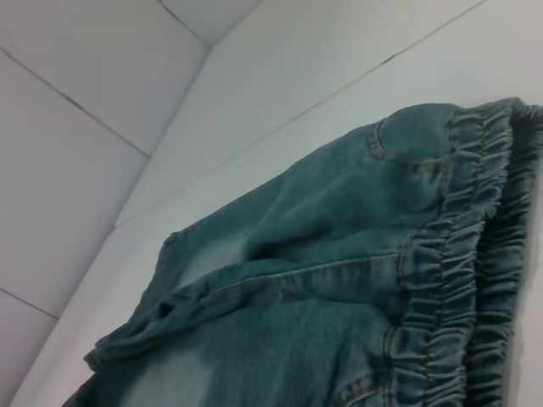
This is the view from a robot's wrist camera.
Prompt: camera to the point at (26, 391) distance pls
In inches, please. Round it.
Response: 33 inches.

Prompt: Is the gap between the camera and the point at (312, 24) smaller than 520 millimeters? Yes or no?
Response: No.

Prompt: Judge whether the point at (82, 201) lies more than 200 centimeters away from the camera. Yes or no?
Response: No.

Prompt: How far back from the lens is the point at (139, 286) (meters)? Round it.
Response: 0.71 meters.

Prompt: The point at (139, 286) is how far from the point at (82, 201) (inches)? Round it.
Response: 15 inches.

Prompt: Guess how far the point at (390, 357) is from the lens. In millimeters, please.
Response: 278 millimeters.

